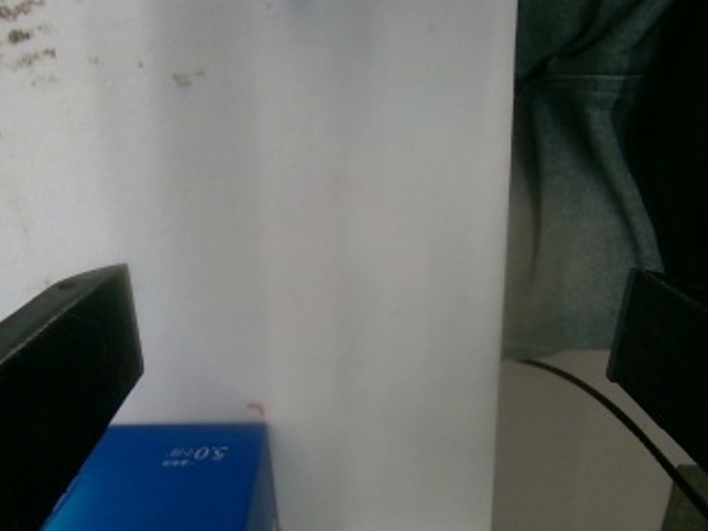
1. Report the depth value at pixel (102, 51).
roughly 22.8 centimeters
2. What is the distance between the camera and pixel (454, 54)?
roughly 23.7 centimeters
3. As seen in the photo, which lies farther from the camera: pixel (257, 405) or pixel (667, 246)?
pixel (667, 246)
